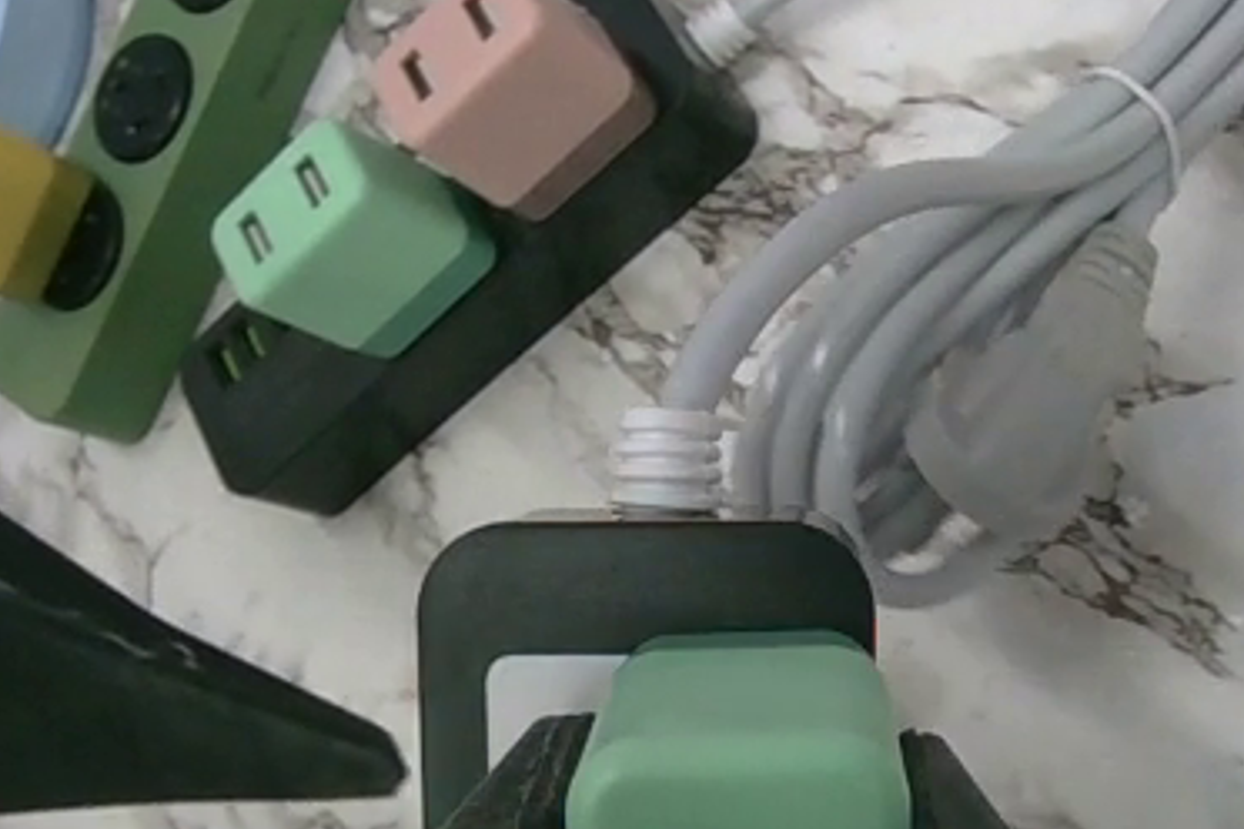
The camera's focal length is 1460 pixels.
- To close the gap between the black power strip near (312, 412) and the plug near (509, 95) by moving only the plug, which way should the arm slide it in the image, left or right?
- Left.
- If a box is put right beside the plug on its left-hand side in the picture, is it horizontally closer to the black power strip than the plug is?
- Yes.
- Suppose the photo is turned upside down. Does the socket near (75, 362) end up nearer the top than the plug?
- Yes.
